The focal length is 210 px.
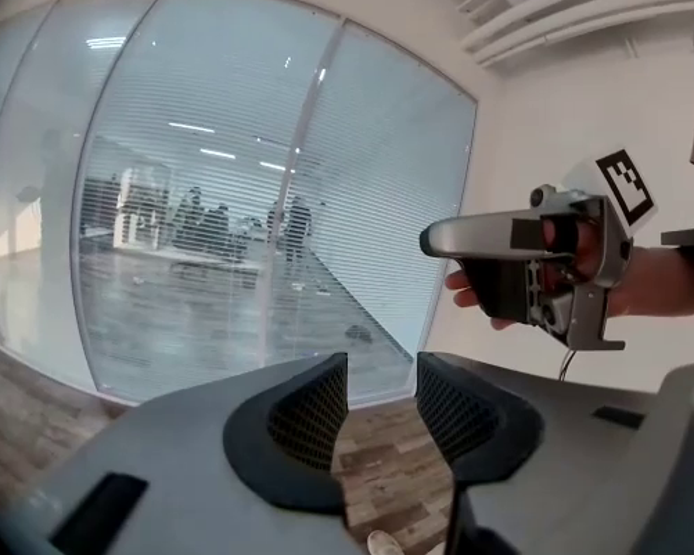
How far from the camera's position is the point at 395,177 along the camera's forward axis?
1.096 metres

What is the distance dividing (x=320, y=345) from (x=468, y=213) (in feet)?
4.418

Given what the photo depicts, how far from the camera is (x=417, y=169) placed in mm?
1119

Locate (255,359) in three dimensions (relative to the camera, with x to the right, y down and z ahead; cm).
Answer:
(-51.0, 45.3, 112.5)

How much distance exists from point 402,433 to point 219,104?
2.182m

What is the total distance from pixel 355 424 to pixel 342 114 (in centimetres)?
191.8

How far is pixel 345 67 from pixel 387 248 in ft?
3.523

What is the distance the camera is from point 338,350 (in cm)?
129.0

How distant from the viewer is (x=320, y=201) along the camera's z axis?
1.021 m

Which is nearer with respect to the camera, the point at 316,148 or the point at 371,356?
the point at 316,148

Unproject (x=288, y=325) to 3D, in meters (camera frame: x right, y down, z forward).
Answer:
(-0.317, 0.264, 1.143)

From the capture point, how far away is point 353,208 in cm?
107.9

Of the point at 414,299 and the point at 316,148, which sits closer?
the point at 316,148

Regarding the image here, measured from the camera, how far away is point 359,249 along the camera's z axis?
115.5 cm

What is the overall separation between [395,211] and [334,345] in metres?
0.886

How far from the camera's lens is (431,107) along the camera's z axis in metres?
1.018

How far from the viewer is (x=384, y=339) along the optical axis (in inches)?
54.65

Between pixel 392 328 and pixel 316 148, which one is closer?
pixel 316 148

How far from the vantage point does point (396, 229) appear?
1190 mm

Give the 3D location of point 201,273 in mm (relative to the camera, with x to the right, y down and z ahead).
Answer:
(-693, -7, 931)

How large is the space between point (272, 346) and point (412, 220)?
1.094 m
